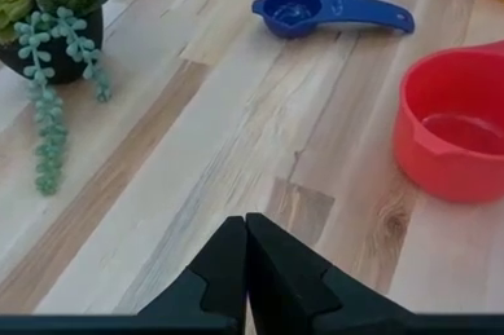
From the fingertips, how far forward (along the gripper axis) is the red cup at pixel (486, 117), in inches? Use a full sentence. The gripper's remaining advance to be level with the red cup at pixel (486, 117) is 6.5 in.
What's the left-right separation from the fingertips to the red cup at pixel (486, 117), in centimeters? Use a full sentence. To be in line with the red cup at pixel (486, 117), the fingertips should slide 17.1 cm to the right.
